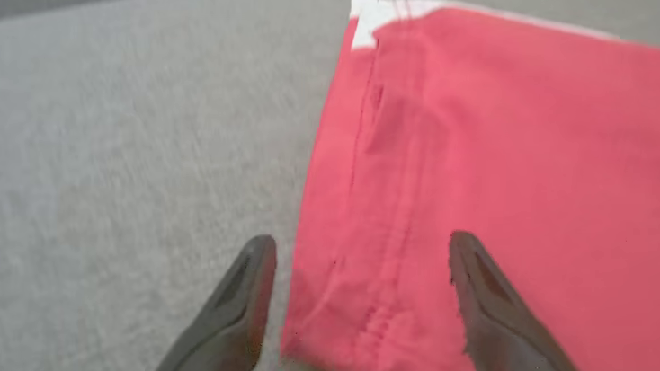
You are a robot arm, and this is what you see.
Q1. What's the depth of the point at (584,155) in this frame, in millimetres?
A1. 129mm

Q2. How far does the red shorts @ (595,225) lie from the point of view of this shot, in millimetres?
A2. 115mm

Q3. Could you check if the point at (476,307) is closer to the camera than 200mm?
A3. Yes

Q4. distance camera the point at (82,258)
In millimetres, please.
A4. 120mm

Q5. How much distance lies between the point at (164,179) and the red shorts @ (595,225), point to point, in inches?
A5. 5.0in

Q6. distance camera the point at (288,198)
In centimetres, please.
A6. 13.5cm

